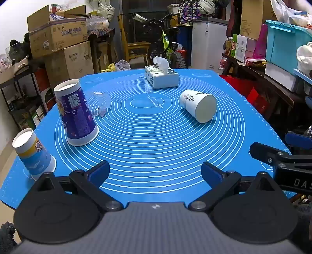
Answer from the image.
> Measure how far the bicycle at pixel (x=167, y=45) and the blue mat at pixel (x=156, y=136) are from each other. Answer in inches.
45.2 inches
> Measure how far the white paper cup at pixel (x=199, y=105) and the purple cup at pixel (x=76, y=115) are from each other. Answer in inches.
9.5 inches
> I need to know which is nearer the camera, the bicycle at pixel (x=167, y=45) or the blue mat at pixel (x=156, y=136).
The blue mat
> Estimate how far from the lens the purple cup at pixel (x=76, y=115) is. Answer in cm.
23.8 centimetres
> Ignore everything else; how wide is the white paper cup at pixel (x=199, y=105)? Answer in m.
0.060 metres
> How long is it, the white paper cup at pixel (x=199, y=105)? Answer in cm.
9.1 centimetres
